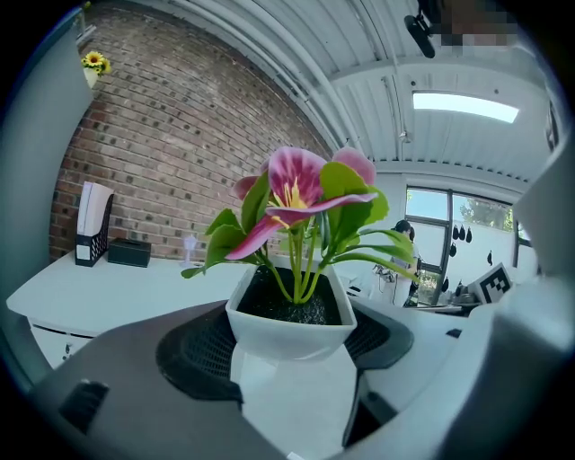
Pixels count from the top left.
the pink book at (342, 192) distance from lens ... pink book not found
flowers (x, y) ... (301, 194)
